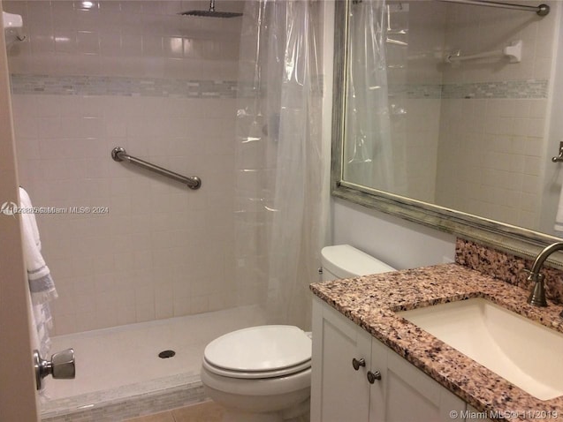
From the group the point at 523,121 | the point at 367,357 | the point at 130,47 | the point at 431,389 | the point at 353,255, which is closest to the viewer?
the point at 431,389

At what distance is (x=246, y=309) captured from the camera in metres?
2.64

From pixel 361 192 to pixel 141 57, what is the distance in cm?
141

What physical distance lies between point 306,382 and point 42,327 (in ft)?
2.98

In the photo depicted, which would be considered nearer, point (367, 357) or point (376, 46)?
point (367, 357)

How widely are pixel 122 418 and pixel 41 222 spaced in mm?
1106

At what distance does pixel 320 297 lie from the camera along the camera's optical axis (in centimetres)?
141

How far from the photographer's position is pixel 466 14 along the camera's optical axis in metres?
1.81

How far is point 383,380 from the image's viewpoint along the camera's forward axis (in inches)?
46.9

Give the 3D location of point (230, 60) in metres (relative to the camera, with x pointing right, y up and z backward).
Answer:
(-0.29, 0.84, -2.80)

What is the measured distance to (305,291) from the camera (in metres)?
2.31

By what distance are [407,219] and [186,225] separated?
150 cm

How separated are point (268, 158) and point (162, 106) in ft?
2.90

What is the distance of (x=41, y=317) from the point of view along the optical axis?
5.33ft

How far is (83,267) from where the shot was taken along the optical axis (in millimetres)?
2731

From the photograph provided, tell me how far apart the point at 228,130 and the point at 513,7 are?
1646 millimetres

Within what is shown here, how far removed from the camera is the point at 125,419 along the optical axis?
2.14 meters

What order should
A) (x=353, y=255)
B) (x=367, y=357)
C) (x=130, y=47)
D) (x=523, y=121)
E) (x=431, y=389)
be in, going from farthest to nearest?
(x=130, y=47)
(x=353, y=255)
(x=523, y=121)
(x=367, y=357)
(x=431, y=389)

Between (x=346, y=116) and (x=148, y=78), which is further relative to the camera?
(x=148, y=78)

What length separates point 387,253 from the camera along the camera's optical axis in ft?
6.38

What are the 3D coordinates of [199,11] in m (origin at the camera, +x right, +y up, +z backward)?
(-0.41, 0.99, -2.48)

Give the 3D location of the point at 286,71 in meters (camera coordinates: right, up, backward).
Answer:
(0.02, 0.58, -2.10)

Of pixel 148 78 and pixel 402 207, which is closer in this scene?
pixel 402 207
